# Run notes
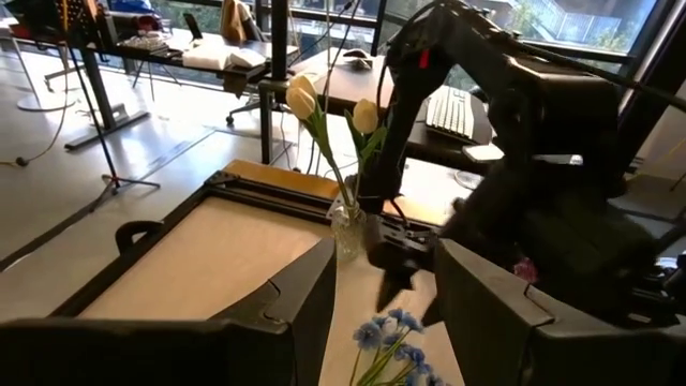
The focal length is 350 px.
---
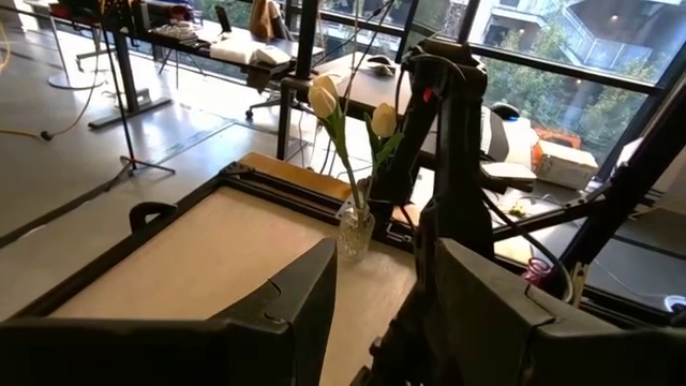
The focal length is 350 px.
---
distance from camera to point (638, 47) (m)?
2.67 m
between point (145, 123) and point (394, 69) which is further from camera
point (145, 123)
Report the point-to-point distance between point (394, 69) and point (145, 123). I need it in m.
2.18 m
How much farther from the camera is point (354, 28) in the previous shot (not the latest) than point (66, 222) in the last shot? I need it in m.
1.24 m
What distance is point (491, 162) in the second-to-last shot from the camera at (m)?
0.93 m
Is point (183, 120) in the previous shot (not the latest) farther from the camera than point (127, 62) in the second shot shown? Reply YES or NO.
YES
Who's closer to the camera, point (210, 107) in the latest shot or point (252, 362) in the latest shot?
point (252, 362) in the latest shot
